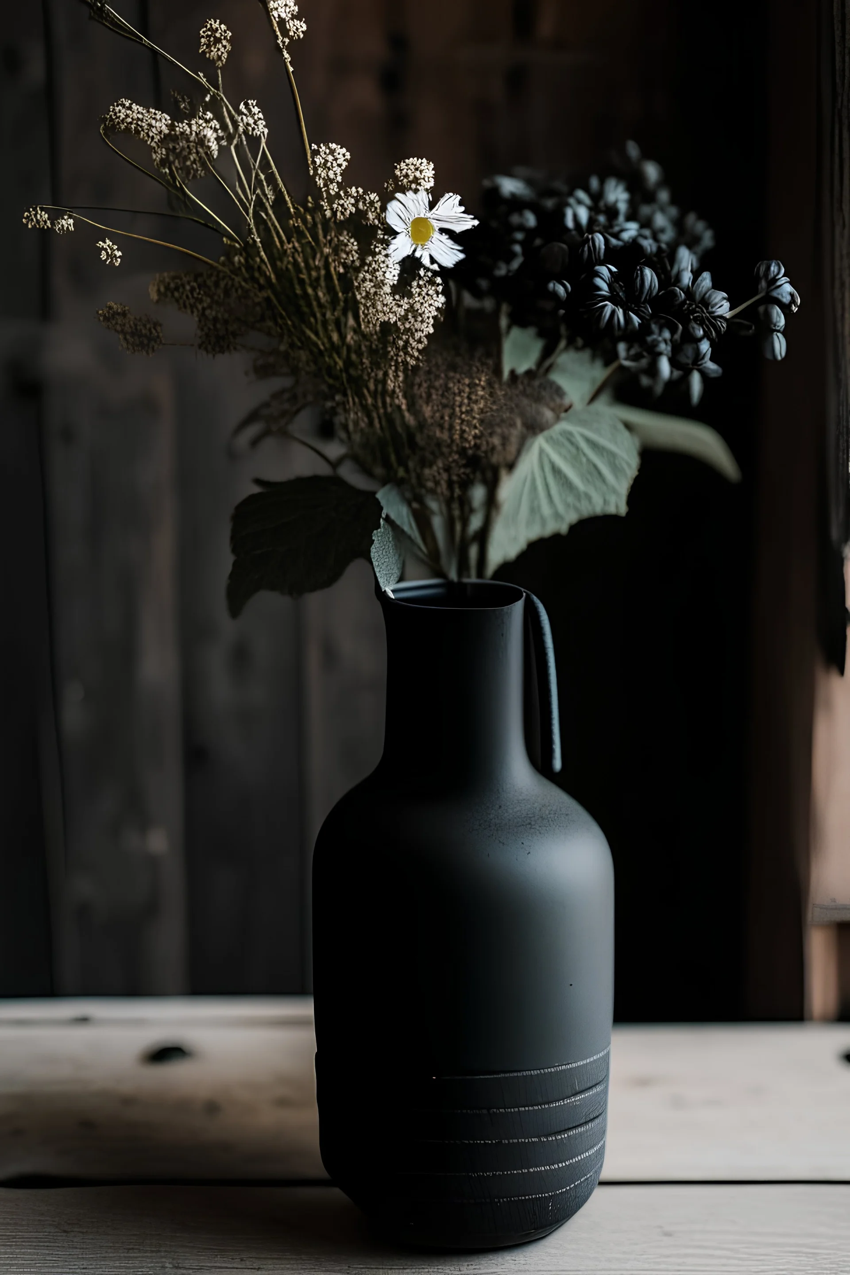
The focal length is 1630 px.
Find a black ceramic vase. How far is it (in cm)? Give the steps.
Location: (461, 944)
Edges: (461, 1245), (466, 581)
Apparent span = √((466 - 461)² + (1245 - 581)²) = 664 px
Actual span ≈ 26.7 cm
Distance from the camera = focal length × actual span / apparent span = 1630 × 26.7 / 664 = 65.5 cm
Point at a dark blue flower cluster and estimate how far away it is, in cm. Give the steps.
Location: (616, 273)
Edges: (483, 219), (784, 342)
Apparent span = √((784 - 483)² + (342 - 219)²) = 325 px
Actual span ≈ 13.8 cm
Distance from the camera = focal length × actual span / apparent span = 1630 × 13.8 / 325 = 69.2 cm
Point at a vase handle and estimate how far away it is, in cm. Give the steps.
Location: (546, 682)
Edges: (531, 593), (554, 774)
Apparent span = √((554 - 531)² + (774 - 593)²) = 182 px
Actual span ≈ 7.9 cm
Distance from the camera = focal length × actual span / apparent span = 1630 × 7.9 / 182 = 70.8 cm
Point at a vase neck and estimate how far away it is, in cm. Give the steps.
Location: (455, 686)
Edges: (453, 587), (455, 786)
Apparent span = √((455 - 453)² + (786 - 587)²) = 199 px
Actual span ≈ 8.1 cm
Distance from the camera = focal length × actual span / apparent span = 1630 × 8.1 / 199 = 66.3 cm
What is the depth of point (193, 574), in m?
0.907
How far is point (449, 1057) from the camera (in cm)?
64.8
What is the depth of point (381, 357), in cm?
68.2
